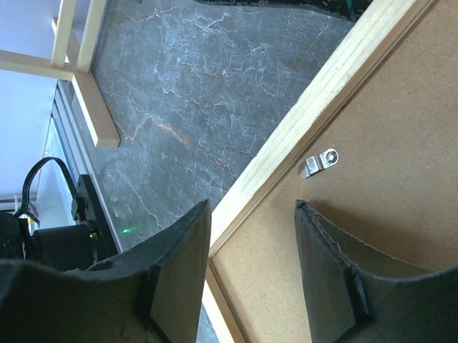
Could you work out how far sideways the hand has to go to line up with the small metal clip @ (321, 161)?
Best guess: 3.3 cm right.
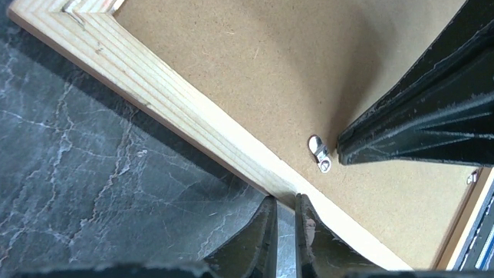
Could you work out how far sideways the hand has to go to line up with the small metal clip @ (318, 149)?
Best guess: 1.7 cm right.
